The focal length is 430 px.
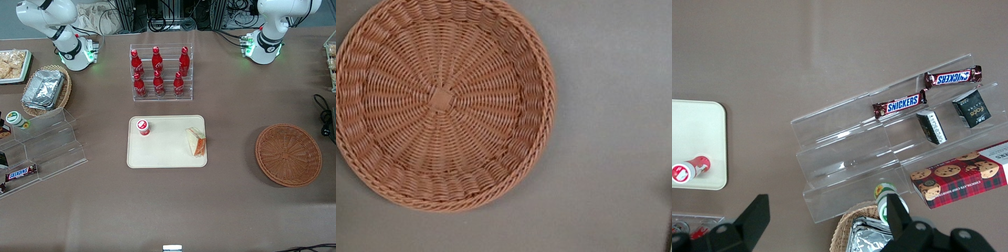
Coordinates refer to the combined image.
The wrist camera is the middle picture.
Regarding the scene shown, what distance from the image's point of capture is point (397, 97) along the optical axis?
57.1 centimetres

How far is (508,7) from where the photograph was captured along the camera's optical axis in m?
0.542

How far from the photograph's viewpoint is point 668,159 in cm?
65.5

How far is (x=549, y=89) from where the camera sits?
56.3 cm

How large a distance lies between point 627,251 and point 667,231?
0.212 ft

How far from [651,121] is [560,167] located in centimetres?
14.4

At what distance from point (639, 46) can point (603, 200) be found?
22.4 centimetres

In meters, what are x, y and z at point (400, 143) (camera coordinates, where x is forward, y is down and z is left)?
(0.579, 0.024, 0.143)

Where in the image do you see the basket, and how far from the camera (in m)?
[442, 97], 0.579 m

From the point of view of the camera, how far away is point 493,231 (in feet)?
2.056

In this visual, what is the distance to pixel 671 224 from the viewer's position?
66.6cm

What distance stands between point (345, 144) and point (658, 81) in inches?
17.34

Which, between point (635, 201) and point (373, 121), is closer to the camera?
point (373, 121)

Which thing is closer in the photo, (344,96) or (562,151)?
(344,96)

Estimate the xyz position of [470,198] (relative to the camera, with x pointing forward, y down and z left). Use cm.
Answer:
(56.9, 9.6, 4.6)

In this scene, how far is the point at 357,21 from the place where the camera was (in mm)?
565

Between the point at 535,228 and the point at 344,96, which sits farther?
the point at 535,228

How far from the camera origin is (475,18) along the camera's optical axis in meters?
0.559
